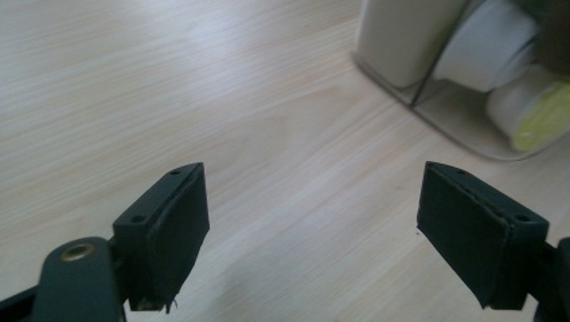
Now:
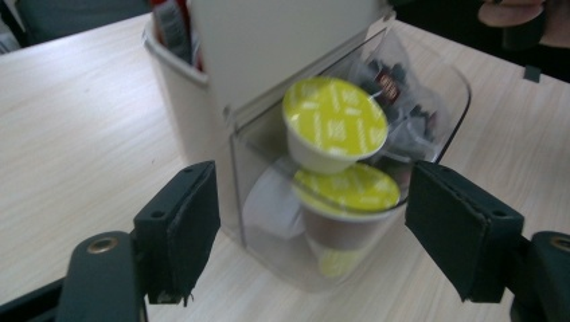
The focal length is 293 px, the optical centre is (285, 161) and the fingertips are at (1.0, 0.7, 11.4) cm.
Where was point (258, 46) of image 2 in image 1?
out of view
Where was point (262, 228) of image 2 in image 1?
[454, 81]
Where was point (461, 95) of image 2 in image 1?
out of view
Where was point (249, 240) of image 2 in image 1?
[421, 101]
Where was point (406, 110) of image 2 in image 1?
out of view
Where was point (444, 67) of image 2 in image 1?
out of view
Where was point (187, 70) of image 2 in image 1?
out of view
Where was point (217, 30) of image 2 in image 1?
out of view
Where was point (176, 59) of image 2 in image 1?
out of view
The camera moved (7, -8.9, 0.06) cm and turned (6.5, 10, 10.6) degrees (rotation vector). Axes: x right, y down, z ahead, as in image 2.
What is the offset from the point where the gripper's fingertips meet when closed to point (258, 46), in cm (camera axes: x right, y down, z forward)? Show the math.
In image 1: out of view, so can't triangulate
Depth by eye ~ 11.7 cm
Right of the camera = (x - centre x) * depth / focal length = (258 - 285) * 11.7 / 293 = -1.1 cm
Down from the camera = (y - centre y) * depth / focal length = (46 - 161) * 11.7 / 293 = -4.6 cm
Offset = (right, down, depth) - fingertips = (-1.1, -4.6, 11.7) - (1.0, 0.7, 11.4) = (-2.1, -5.3, 0.3) cm
Between the fingers? no
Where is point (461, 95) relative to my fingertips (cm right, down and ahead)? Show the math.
In image 1: out of view, so can't triangulate
Depth by eye ~ 18.5 cm
Right of the camera ~ 11.3 cm
Down from the camera ~ -4.2 cm
Offset = (right, down, depth) - fingertips = (11.3, -4.2, 18.5) - (1.0, 0.7, 11.4) = (10.3, -4.9, 7.1) cm
Between the fingers? no
